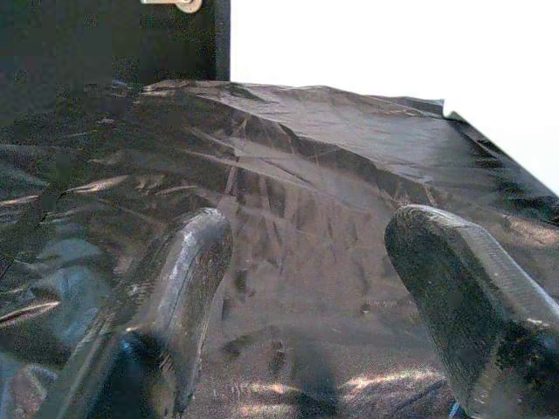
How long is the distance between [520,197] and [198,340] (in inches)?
15.16

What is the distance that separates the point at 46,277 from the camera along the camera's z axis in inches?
7.60

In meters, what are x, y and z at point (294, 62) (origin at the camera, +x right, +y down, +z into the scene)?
(0.020, -0.301, 0.719)

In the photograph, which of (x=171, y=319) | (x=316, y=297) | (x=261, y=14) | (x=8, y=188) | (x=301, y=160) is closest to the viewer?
(x=171, y=319)

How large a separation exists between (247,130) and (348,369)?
1.106ft

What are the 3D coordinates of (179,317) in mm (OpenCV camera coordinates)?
(-19, 19, 64)

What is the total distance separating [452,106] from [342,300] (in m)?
0.521

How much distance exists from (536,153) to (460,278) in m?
0.401

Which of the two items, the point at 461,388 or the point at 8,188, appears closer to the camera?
the point at 461,388

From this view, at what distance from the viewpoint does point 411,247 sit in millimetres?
90

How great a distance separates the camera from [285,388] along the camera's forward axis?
15.0 cm

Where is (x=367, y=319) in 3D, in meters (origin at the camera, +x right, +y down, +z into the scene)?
(0.045, 0.060, 0.196)

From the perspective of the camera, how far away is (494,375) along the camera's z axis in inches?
2.49

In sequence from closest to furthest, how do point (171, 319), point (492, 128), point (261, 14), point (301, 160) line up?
point (171, 319) → point (301, 160) → point (492, 128) → point (261, 14)

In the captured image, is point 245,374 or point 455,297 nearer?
point 455,297

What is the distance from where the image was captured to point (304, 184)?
0.330 m

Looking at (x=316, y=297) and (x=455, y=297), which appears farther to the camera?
(x=316, y=297)

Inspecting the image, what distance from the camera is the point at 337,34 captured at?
2.329 ft

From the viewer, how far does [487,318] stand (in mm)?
63

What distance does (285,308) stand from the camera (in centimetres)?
19.8

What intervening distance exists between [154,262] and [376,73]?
0.774 m

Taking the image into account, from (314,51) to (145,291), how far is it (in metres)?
0.740

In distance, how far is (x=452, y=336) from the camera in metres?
0.073
